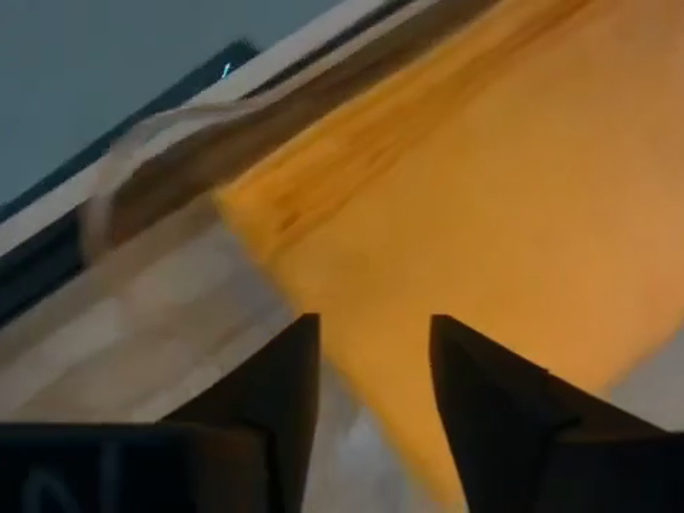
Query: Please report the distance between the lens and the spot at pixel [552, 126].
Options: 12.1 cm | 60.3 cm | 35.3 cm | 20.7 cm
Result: 20.7 cm
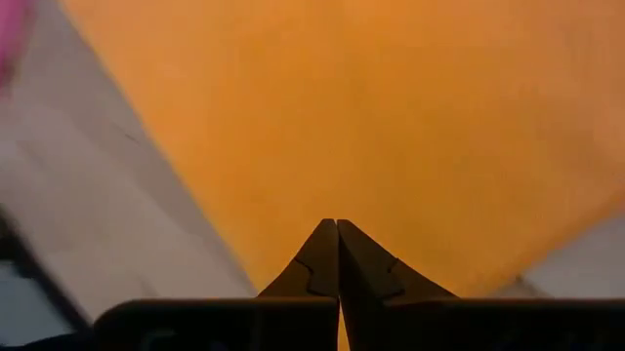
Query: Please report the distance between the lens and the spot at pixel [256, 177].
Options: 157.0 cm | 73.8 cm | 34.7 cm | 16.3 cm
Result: 16.3 cm
